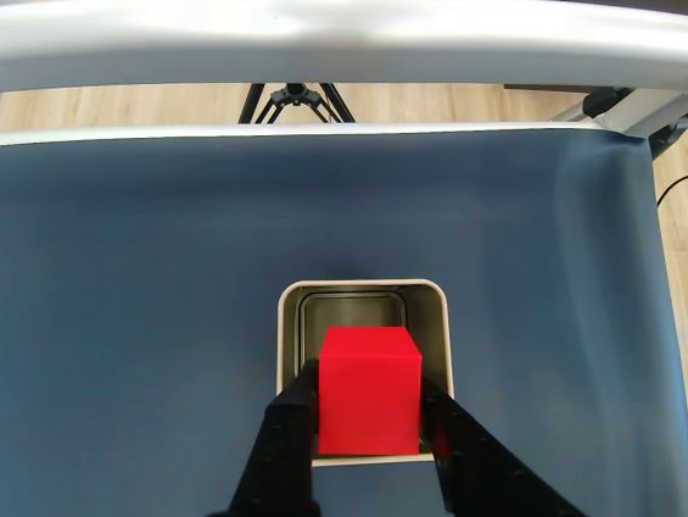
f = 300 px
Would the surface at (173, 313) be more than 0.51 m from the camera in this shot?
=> No.
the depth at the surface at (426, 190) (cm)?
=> About 21.6 cm.
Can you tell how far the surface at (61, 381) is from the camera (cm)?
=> About 21.0 cm.
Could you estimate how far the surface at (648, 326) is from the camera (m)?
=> About 0.219 m.
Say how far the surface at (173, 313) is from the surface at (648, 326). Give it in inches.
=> About 13.8 in.
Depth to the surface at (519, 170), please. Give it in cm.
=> About 21.8 cm.
